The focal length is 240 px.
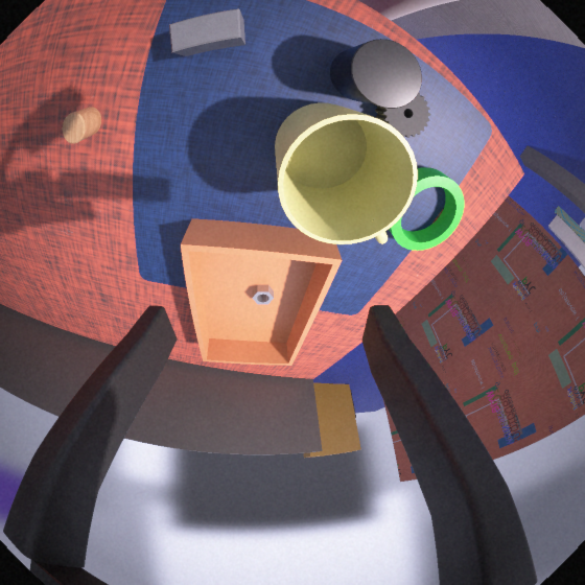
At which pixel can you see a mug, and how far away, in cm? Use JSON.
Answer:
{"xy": [343, 173], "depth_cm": 20.9}

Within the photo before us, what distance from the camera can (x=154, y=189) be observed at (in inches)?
7.94

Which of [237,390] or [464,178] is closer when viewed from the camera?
[464,178]

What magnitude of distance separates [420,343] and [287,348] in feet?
1.389

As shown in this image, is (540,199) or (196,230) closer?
(196,230)

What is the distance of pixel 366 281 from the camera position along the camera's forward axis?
1.104ft

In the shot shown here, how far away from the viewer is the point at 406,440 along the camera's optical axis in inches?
2.46

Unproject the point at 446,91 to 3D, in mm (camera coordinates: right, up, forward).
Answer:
(150, 196, 137)

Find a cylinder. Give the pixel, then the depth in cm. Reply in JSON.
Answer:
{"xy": [377, 74], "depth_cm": 9.9}

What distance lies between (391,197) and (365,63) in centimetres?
10.0

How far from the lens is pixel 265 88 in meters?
0.145

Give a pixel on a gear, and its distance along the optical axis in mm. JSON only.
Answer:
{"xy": [411, 119], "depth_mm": 151}

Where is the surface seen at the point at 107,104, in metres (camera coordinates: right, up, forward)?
(-0.172, 0.174, 0.122)

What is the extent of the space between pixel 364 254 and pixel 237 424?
0.446 metres

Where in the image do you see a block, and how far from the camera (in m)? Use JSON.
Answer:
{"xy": [211, 40], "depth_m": 0.087}

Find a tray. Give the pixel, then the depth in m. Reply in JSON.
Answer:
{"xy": [236, 283], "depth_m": 0.313}

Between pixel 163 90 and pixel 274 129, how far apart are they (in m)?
0.109

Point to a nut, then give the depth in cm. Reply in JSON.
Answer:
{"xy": [262, 289], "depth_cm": 31.3}

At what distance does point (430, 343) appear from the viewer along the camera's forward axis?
1.895 ft

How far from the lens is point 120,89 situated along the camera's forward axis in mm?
116

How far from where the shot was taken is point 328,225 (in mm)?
174

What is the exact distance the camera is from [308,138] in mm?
181

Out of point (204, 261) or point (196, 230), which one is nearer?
point (196, 230)
